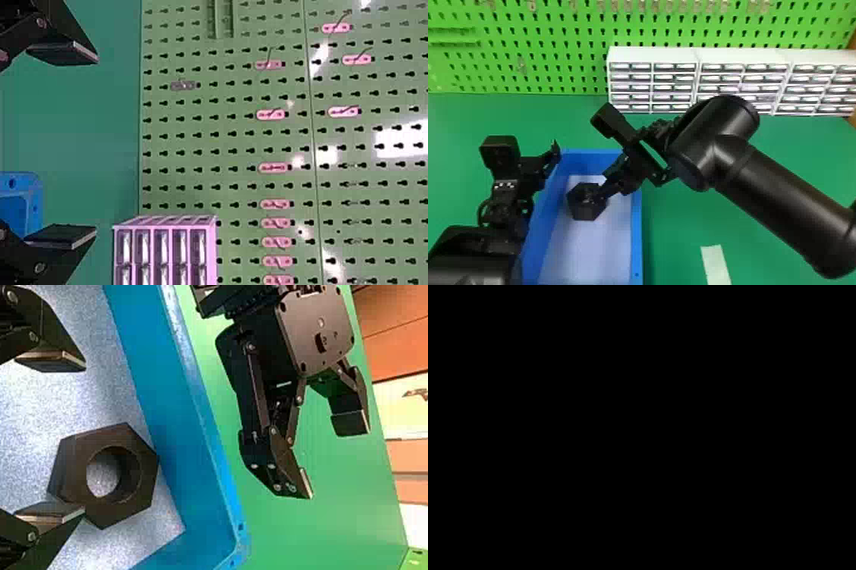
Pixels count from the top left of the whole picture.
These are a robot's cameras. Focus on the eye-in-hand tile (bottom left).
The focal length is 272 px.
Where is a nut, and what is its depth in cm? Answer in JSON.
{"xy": [70, 467], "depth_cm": 23.4}
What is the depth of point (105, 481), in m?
0.282
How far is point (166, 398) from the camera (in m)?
0.284
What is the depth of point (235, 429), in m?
0.422
